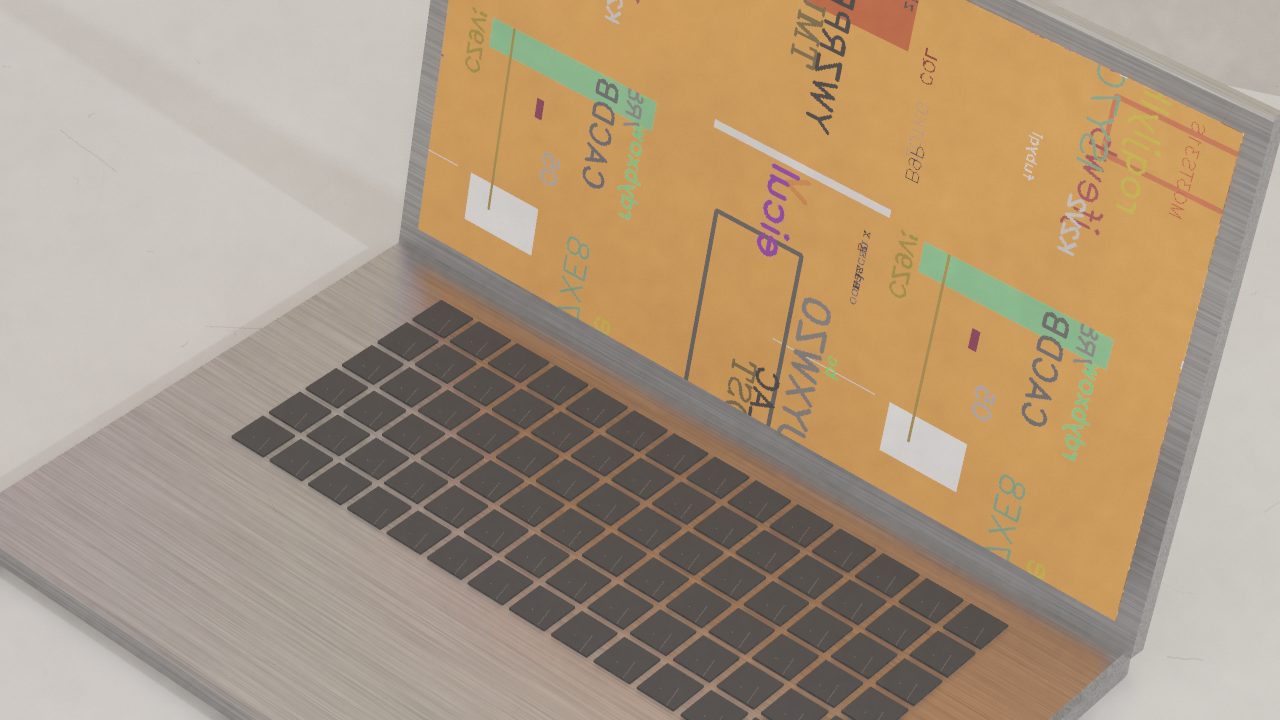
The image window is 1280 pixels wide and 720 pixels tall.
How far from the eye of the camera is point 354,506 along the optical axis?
1.32m

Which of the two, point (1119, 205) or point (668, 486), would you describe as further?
point (668, 486)

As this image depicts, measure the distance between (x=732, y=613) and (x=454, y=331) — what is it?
0.596ft

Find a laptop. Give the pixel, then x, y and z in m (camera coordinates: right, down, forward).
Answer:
(703, 383), at (0.023, 0.009, 1.366)

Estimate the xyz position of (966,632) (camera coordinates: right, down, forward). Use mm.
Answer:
(111, 93, 1282)

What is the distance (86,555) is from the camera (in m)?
1.29

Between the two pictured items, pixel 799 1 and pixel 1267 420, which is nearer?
pixel 799 1

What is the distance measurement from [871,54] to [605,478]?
18.6cm

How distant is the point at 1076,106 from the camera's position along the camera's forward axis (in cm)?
121.8

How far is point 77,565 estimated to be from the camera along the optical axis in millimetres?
1288

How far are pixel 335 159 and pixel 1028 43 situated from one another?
0.38 metres

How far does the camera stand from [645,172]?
4.427ft

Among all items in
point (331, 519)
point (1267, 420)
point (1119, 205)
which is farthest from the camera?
point (1267, 420)

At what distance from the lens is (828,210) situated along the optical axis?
130.0cm

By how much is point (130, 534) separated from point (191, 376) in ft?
0.29

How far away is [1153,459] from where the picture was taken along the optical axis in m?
1.25

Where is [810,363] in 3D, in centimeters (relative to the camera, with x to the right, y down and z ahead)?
(6.0, 0.1, 132.9)

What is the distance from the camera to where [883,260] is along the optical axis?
1.29m
